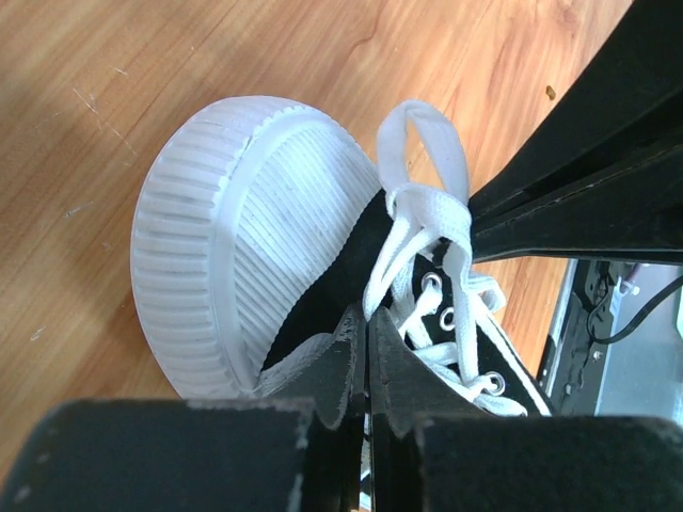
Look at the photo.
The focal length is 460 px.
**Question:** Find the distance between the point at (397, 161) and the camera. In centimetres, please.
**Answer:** 13.6

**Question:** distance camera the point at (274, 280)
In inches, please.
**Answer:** 4.8

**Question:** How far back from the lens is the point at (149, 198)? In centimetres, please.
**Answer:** 11.9

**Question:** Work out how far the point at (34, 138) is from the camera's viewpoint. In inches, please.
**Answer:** 4.8

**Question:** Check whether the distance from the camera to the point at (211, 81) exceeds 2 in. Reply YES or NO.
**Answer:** YES

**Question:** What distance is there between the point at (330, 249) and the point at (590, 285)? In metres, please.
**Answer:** 0.321

